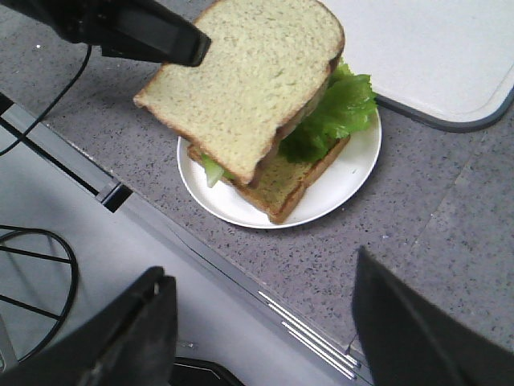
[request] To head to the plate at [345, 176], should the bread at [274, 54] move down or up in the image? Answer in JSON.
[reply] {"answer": "down"}
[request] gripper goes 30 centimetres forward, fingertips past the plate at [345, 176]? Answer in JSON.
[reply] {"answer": true}
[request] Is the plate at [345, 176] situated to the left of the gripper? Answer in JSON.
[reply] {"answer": false}
